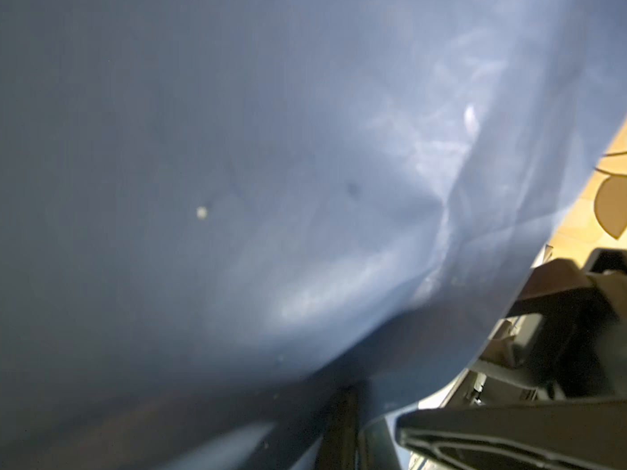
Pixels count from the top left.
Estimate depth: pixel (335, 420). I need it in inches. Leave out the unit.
3.1
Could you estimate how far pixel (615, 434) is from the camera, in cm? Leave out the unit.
7.2
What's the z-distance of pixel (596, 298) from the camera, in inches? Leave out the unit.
4.1
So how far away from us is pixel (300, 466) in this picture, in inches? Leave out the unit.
3.8
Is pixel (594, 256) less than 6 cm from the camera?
No.
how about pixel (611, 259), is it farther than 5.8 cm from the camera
Yes.
